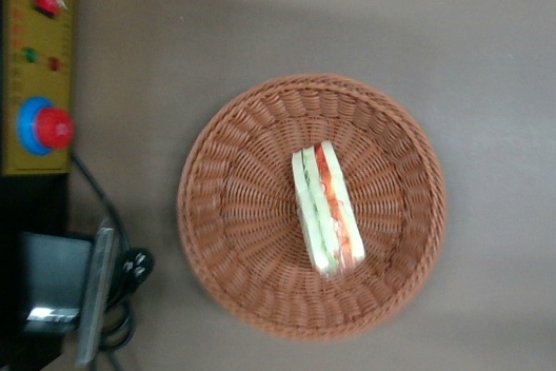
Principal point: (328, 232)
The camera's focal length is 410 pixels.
1. x, y, z in m of the sandwich relative to the camera (x right, y down, z forward)?
(0.001, -0.021, 0.404)
